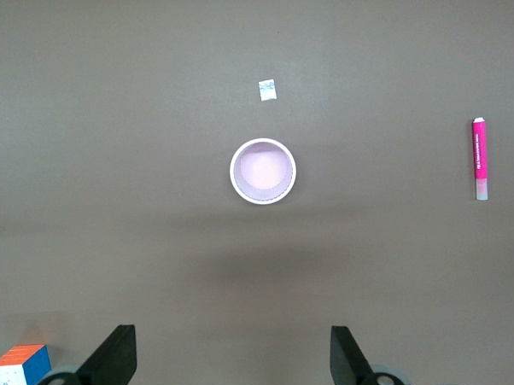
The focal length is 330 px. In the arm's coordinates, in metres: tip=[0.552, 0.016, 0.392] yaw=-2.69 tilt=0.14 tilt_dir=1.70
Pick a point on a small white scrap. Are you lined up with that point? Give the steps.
Small white scrap: at (267, 90)
Where the gripper would land: (257, 204)
Offset right in the picture: about 0.015 m
Offset up in the picture: about 0.164 m
Picture right, in the arm's axes = (cos(yaw), sin(yaw)) = (cos(-2.69), sin(-2.69)) = (-0.900, -0.436)
Picture up, in the arm's axes = (-sin(yaw), cos(yaw)) = (0.436, -0.900)
Move = offset right * picture right + offset up * picture up = 0.015 * (-0.900, -0.436) + 0.164 * (0.436, -0.900) = (0.058, -0.154) m
Target = tip + move = (0.552, 0.016) + (0.058, -0.154) = (0.610, -0.138) m
Length of the move = sqrt(0.058^2 + (-0.154)^2) = 0.165 m
Lined up (within 0.02 m)? 0.165 >= 0.02, so no
